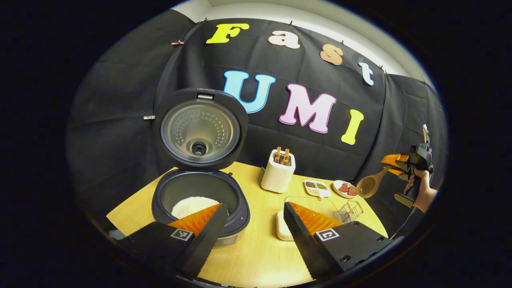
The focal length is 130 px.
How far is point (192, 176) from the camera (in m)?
0.321
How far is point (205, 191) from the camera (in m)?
0.351
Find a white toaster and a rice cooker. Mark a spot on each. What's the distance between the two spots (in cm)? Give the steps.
White toaster: at (277, 176), depth: about 51.8 cm
Rice cooker: at (200, 192), depth: about 34.7 cm
Difference across the image: about 26.6 cm
Depth difference = 51.8 - 34.7 = 17.1 cm
Straight-line distance = sqrt(difference across the image^2 + depth difference^2) = sqrt(26.6^2 + 17.1^2) = 31.6 cm
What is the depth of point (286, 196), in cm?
53.4
